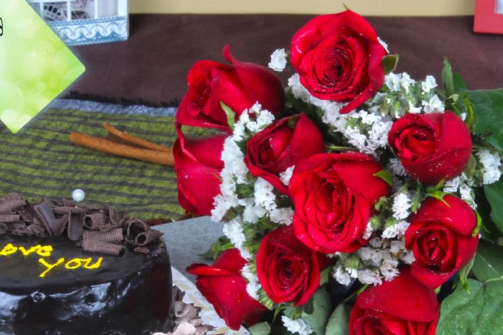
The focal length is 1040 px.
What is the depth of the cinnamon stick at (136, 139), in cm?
150.9
